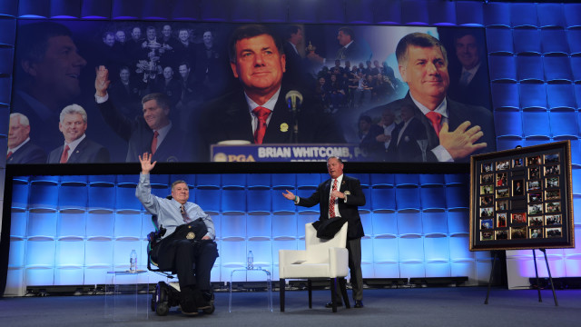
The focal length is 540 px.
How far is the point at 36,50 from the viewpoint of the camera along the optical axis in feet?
21.5

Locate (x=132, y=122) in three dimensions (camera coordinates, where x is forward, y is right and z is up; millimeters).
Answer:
(6395, -1882, 491)

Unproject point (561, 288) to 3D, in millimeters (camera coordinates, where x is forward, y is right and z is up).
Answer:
(6543, 3293, -1517)

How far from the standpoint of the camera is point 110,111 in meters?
6.41

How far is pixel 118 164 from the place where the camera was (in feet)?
20.6

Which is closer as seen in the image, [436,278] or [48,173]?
[48,173]

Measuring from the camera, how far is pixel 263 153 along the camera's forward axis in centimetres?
639

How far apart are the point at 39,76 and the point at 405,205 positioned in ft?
17.1

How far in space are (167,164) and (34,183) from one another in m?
2.17

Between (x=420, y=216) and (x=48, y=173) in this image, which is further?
(x=420, y=216)

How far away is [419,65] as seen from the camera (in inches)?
271

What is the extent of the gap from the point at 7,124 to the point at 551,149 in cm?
587

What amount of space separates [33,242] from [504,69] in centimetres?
654

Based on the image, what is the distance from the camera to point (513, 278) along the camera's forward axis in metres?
6.66

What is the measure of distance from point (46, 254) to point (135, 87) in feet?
8.51

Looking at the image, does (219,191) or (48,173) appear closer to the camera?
(48,173)

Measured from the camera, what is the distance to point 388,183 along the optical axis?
8.00 metres

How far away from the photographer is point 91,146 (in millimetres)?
6301

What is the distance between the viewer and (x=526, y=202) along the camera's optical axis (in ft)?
15.9

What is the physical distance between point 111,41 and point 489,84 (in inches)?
189

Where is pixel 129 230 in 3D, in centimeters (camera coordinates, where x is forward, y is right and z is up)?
(748, -224, -93)
